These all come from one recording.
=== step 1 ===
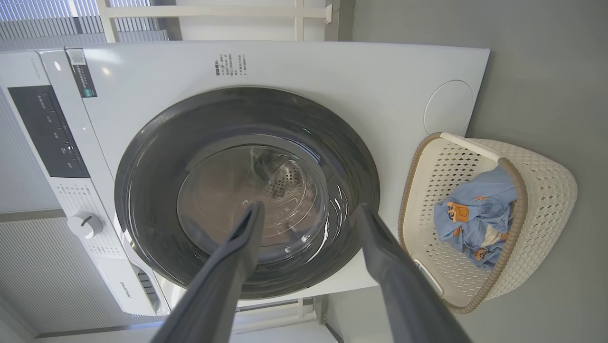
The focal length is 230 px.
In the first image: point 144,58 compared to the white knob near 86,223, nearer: Point 144,58.
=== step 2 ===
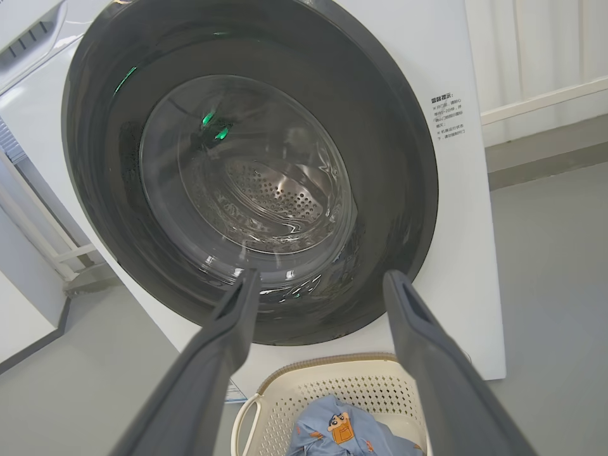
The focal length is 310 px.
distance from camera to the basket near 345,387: 539 millimeters.
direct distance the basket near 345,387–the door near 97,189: 491 millimeters.
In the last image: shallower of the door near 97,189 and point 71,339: The door near 97,189.
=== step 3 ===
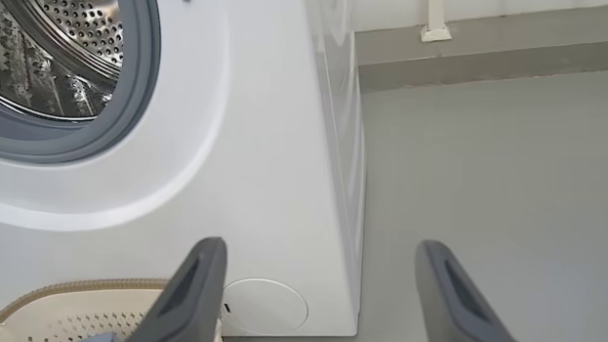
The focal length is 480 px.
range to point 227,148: 431 millimeters.
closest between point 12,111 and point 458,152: Point 12,111.
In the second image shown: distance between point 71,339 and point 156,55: 1318 millimeters.
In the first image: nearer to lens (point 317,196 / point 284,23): Point 317,196.
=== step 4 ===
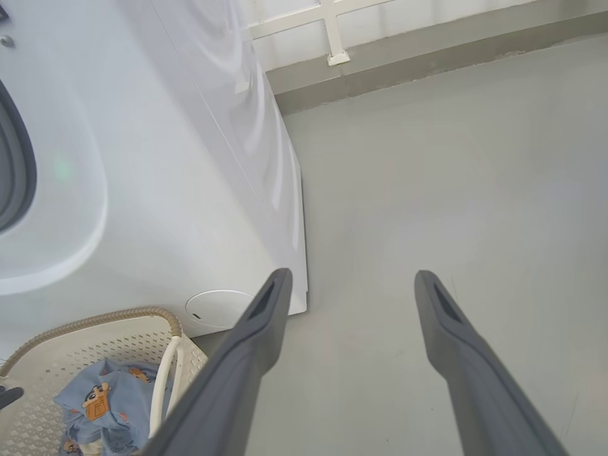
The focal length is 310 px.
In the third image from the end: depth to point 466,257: 393 millimeters.
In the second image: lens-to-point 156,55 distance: 319 millimeters.
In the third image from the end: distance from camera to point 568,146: 1013 millimeters.
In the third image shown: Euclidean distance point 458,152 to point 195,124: 582 millimeters.
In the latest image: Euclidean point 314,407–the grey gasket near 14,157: 409 millimeters.
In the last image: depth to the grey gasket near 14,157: 293 millimeters.
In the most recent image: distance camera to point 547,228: 452 millimeters.
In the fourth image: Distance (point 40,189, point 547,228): 652 millimeters.
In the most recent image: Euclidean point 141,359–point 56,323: 124 millimeters.
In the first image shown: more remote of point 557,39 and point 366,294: Point 366,294.
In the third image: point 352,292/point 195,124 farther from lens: Point 352,292.
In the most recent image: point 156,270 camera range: 390 millimeters.
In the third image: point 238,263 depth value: 518 millimeters.
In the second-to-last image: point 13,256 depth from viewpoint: 559 millimeters.
